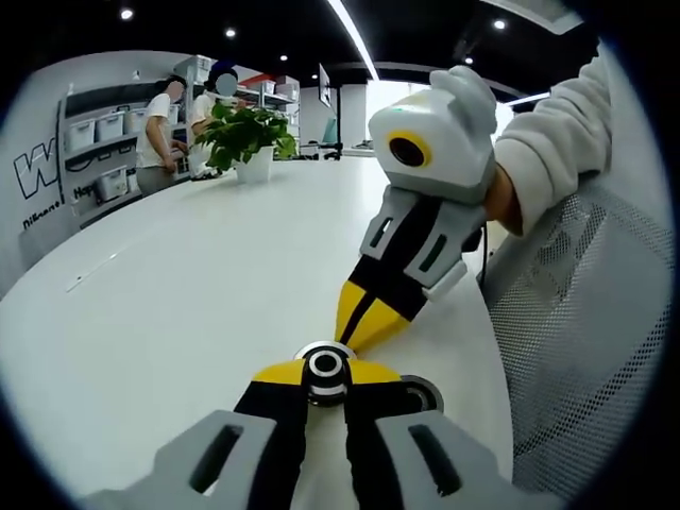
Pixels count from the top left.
Please tell me the depth of the spot at pixel (362, 106) as seen from the camera. I need it in mm.
Around 4442 millimeters

What distance is there between the spot at pixel (362, 106) and the spot at pixel (167, 338), in mm?
Around 5730 millimeters

What depth would a depth sensor at the camera report for the spot at pixel (167, 338), in mm?
Around 149 millimeters

Estimate depth: the spot at pixel (439, 357). I need it in mm.
Around 146 millimeters

Length of the straight line joining the spot at pixel (361, 188) and the spot at pixel (349, 200), in mm?
Around 135 millimeters

What's the range from the camera to the spot at pixel (251, 323), in mm?
Around 177 millimeters

please estimate depth for the spot at pixel (361, 188)
I need it in mm.
Around 602 millimeters

How far does the spot at pixel (387, 417) lie from the point of view of this shot, in mm?
Around 60 millimeters

